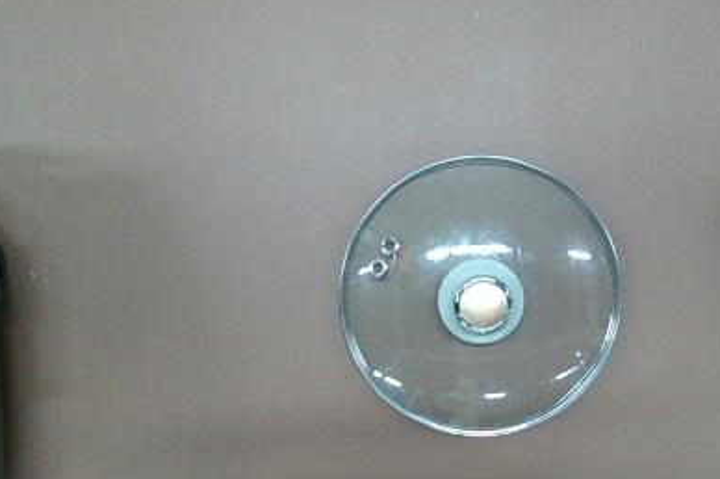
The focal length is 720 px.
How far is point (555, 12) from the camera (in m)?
0.599
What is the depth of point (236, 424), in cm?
62.4
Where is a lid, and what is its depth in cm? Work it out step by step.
Pixel: (481, 270)
Edge pixels: (340, 295), (620, 295)
Apparent size = 620 - 340 = 280 px
True size ≈ 23.9 cm
Distance from the camera = focal length · true size / apparent size = 720 · 23.9 / 280 = 61.5 cm
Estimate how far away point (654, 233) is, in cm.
61.0
